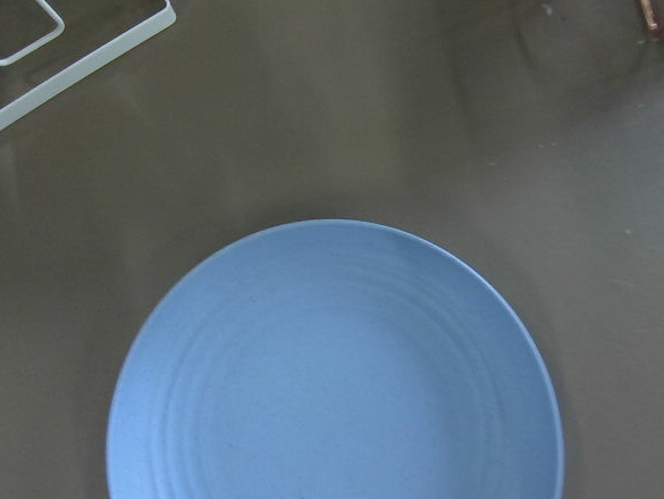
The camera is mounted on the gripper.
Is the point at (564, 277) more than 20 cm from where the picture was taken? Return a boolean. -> True
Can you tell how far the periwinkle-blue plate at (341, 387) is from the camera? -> Seen from the camera, the periwinkle-blue plate at (341, 387) lies at a depth of 28 cm.
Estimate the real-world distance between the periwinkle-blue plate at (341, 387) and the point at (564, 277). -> Straight-line distance, the periwinkle-blue plate at (341, 387) to the point at (564, 277): 14 cm.
